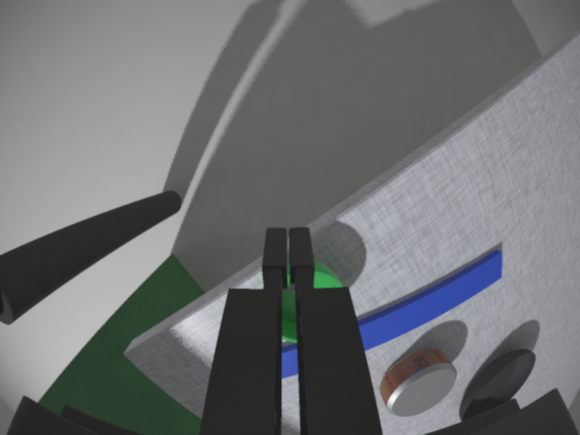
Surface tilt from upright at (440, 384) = 90°
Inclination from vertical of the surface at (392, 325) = 90°
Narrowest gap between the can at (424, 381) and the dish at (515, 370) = 72 mm
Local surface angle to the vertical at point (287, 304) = 90°
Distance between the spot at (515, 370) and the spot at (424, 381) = 265 mm
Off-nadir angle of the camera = 13°
